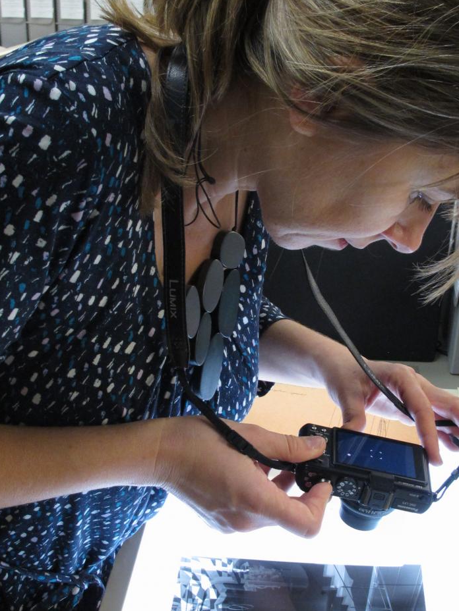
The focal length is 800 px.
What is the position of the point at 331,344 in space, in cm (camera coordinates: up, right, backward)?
(-5, 14, -109)

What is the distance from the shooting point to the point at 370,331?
1.86 meters

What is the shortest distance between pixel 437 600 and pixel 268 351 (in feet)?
1.29

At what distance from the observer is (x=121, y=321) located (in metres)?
0.74

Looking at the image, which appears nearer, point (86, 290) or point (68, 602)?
point (86, 290)

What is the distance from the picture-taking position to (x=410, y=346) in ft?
6.05

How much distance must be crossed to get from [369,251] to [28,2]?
1.92 metres

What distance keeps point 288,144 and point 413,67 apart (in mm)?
155

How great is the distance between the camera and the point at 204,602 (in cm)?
91

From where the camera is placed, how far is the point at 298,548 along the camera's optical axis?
978 millimetres

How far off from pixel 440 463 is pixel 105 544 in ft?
1.31

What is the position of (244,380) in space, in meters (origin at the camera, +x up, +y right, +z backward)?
(-0.09, 0.02, -0.98)

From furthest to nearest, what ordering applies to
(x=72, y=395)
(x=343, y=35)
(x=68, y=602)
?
(x=68, y=602)
(x=72, y=395)
(x=343, y=35)

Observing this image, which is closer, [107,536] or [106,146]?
[106,146]

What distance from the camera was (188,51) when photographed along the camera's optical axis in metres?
0.70

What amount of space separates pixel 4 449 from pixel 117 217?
0.22 metres

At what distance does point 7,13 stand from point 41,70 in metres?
2.69

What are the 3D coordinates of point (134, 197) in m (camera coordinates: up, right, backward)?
(0.09, -0.08, -0.70)

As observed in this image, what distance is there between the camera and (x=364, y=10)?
627 millimetres

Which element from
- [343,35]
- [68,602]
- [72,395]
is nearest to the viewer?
[343,35]

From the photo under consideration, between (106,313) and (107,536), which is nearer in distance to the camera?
(106,313)

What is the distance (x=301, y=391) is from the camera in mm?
1555

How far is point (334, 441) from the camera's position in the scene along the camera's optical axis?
0.86 m
